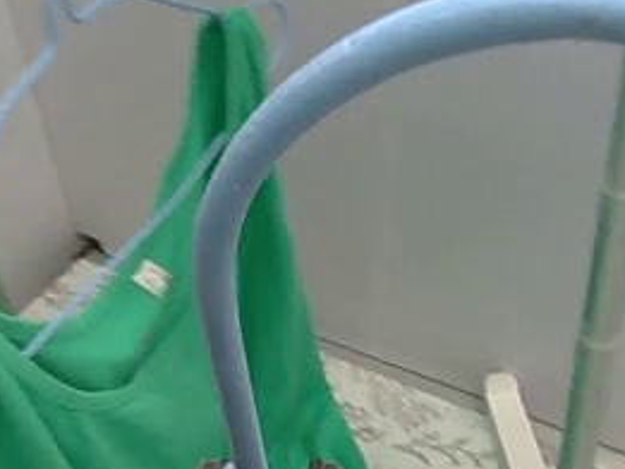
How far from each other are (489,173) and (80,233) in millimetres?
512

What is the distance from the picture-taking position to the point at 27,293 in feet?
3.339

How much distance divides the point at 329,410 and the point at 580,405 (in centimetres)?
27.0

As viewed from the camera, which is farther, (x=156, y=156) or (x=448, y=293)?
(x=156, y=156)

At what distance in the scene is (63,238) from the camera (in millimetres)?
1052

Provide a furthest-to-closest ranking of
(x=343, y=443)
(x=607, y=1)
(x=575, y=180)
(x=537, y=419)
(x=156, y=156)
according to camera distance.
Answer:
1. (x=156, y=156)
2. (x=537, y=419)
3. (x=343, y=443)
4. (x=575, y=180)
5. (x=607, y=1)

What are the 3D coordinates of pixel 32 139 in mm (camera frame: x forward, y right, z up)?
(976, -287, 95)

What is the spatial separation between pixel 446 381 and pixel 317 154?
0.245m

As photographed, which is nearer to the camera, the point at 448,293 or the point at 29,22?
the point at 448,293

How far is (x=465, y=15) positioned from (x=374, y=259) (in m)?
0.757

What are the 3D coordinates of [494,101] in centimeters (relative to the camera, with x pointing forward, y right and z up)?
(69.1, 12.9, 9.2)

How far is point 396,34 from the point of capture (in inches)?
3.16

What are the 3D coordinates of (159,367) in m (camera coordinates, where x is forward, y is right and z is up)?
(0.550, -0.091, -0.079)

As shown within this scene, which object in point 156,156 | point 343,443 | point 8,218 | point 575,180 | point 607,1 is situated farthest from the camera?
point 8,218

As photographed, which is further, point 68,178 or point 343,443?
point 68,178

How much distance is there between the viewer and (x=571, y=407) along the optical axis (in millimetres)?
579

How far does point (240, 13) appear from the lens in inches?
21.59

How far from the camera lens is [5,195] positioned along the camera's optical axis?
37.72 inches

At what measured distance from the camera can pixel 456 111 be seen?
2.337 feet

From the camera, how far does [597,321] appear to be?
528 mm

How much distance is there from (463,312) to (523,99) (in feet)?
0.693

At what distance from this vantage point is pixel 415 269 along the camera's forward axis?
32.18 inches

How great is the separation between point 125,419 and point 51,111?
20.03 inches
